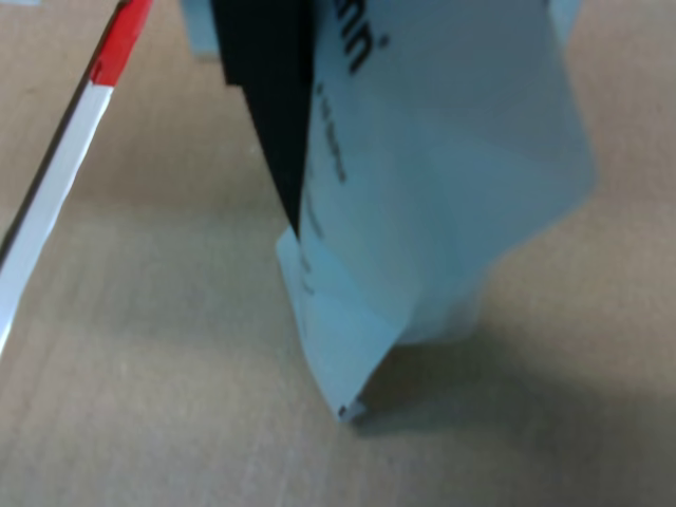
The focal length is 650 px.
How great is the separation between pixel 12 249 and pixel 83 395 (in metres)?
0.04

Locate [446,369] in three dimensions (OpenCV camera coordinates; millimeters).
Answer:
(20, 22, 125)

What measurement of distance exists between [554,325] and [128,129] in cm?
10.5

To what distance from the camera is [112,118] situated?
15.6cm

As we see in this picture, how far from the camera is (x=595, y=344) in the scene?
4.90 inches

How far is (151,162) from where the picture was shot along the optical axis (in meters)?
0.15

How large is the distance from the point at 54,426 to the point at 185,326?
0.099 feet

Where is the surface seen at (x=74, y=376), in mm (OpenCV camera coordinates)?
(-52, 25, 130)

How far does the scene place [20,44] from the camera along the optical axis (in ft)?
0.56

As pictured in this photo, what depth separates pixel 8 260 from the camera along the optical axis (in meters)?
0.14

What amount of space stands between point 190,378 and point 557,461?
70mm

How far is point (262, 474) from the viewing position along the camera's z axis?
0.389 ft

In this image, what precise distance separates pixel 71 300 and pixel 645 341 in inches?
4.50

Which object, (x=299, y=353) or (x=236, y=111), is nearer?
(x=299, y=353)

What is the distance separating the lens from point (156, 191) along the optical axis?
0.485 ft

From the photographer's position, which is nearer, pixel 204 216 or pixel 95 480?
pixel 95 480

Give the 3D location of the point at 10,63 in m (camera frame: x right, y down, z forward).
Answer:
(-0.084, -0.048, 0.168)

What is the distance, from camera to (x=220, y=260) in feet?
0.46

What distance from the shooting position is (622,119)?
144mm

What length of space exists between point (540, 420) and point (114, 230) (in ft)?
0.31
